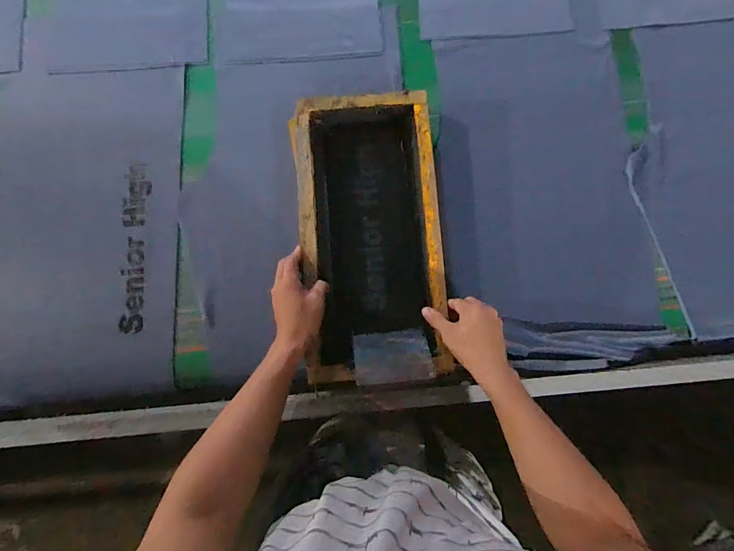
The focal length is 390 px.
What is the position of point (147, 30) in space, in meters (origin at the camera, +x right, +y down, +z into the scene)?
(-0.400, -0.446, 0.720)

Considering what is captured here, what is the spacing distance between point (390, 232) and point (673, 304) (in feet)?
1.54

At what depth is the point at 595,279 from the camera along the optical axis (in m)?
0.64

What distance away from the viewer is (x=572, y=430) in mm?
1782

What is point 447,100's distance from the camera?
69.3 centimetres

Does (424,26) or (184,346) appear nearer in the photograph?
(184,346)

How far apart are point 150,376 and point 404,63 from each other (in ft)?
2.22

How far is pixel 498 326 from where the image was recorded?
1.787ft

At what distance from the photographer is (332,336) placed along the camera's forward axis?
23.36 inches

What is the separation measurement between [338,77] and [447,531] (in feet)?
2.22

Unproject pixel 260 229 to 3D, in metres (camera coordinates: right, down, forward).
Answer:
(-0.177, -0.077, 0.656)

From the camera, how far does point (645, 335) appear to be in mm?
630

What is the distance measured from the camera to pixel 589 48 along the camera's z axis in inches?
27.85

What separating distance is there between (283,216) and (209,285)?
0.542 feet

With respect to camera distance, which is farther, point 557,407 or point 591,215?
point 557,407

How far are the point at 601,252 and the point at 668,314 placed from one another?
14.4 cm

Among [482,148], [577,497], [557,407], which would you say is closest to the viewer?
[577,497]

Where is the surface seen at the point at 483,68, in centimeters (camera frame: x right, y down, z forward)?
(20.7, -36.8, 70.3)

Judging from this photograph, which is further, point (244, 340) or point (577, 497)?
point (244, 340)

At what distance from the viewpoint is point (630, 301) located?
2.087ft

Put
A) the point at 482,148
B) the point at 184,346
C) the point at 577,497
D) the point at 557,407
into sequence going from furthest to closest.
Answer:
1. the point at 557,407
2. the point at 482,148
3. the point at 184,346
4. the point at 577,497

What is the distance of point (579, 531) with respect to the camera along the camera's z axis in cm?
41.7

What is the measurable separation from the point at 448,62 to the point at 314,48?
0.775 ft
